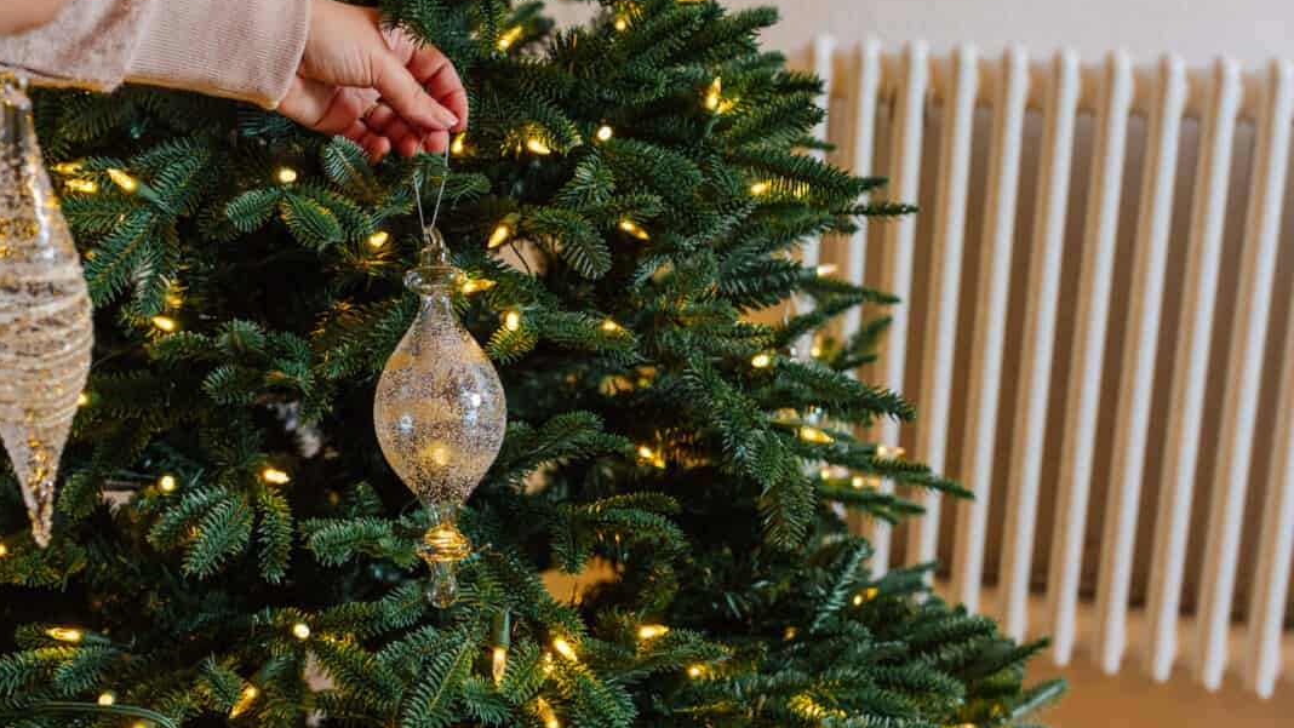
As far as I can tell, the glittery gold ornament at (x=28, y=310) is 96.2 cm from the camera.
